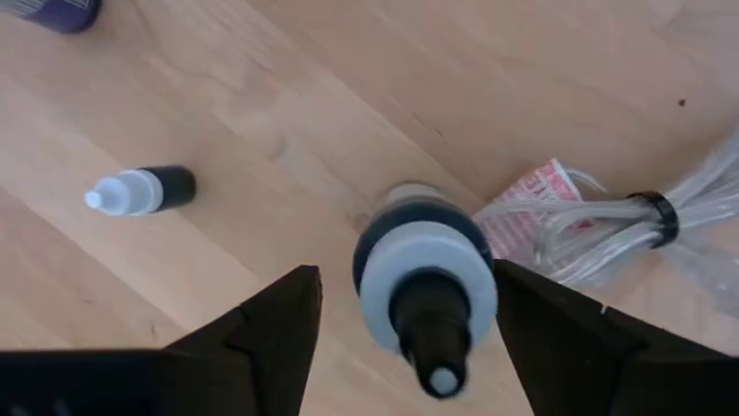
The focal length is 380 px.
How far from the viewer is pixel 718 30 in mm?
141

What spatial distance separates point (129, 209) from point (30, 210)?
0.092 m

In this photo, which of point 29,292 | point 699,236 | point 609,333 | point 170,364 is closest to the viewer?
point 170,364

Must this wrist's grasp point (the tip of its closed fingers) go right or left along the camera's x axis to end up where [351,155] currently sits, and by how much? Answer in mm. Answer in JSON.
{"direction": "left", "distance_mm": 19}

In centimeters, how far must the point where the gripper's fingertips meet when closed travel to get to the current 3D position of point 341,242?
6.3

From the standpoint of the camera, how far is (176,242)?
0.176 metres

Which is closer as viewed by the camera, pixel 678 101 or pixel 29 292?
pixel 678 101

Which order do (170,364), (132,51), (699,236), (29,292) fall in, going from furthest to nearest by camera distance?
1. (29,292)
2. (132,51)
3. (699,236)
4. (170,364)

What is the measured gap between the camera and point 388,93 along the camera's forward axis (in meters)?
0.157

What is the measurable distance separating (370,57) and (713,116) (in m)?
0.138

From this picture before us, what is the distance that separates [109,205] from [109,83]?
2.88 inches

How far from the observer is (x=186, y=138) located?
168 millimetres

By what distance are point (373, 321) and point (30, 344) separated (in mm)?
216

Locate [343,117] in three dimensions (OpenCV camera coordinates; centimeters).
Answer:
(-1.2, -4.0, 16.0)

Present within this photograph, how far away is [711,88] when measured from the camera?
0.144 meters

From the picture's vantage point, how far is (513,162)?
0.155 m

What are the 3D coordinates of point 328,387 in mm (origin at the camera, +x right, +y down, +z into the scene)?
(-21, 85, 178)

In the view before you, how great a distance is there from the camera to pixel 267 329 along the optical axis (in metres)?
0.065

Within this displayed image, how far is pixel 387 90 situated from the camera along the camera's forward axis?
0.514 feet

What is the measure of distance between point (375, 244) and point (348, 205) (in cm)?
7.9

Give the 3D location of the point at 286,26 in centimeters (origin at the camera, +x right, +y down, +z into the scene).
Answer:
(-3.6, -7.8, 15.7)

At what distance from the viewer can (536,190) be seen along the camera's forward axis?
0.142 meters

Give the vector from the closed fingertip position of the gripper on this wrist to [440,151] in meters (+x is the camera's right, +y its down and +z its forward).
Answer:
(0.018, -0.043, 0.049)

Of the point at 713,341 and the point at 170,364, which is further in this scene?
the point at 713,341

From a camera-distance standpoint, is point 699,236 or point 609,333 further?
point 699,236

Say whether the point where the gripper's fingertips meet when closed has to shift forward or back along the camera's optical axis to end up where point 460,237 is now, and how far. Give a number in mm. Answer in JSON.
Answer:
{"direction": "back", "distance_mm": 28}

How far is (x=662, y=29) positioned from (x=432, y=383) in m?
0.166
